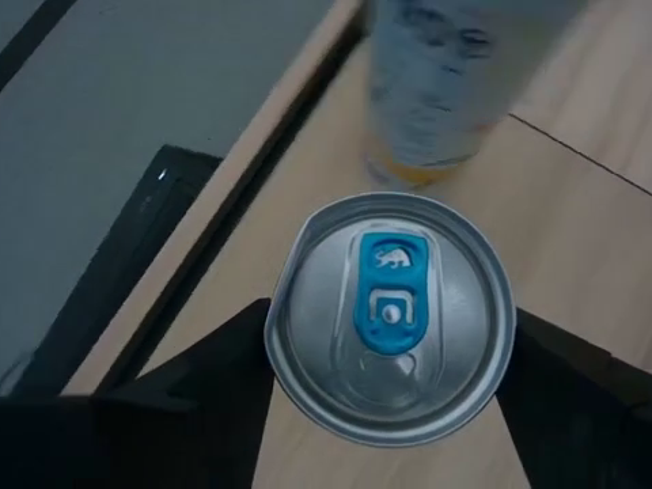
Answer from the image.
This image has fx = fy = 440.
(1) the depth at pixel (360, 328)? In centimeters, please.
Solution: Roughly 8.2 cm from the viewpoint.
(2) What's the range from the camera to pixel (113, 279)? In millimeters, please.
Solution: 591 mm or so.
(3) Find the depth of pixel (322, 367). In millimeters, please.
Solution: 82 mm.
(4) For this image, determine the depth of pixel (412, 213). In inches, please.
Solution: Somewhere near 3.5 in.
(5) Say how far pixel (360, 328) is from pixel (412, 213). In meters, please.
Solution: That's roughly 0.026 m.
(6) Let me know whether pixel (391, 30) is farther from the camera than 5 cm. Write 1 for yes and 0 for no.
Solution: 1
